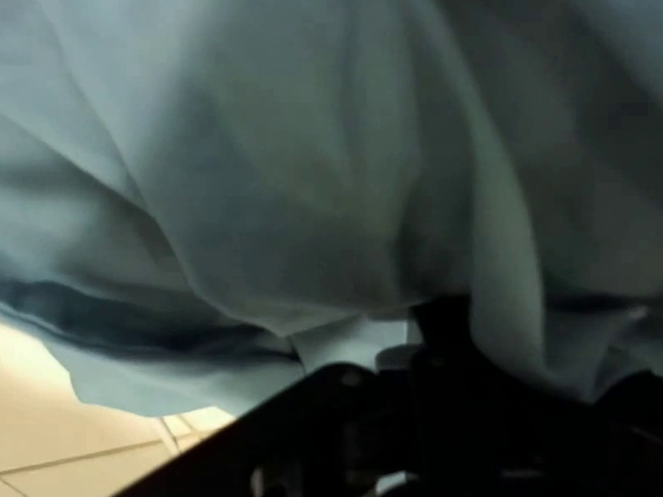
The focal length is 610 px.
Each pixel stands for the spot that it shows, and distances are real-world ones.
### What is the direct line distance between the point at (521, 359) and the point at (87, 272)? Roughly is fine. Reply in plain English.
About 0.11 m.

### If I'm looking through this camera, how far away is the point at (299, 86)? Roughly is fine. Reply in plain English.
0.12 m.

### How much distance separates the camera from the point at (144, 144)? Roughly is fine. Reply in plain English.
Depth: 0.13 m.

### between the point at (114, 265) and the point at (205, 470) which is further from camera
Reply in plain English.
Probably the point at (114, 265).

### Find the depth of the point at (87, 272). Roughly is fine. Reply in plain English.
0.16 m from the camera.

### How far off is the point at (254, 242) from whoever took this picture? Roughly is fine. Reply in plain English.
It's roughly 0.14 m from the lens.

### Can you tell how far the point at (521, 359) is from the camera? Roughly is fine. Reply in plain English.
Its depth is about 0.12 m.

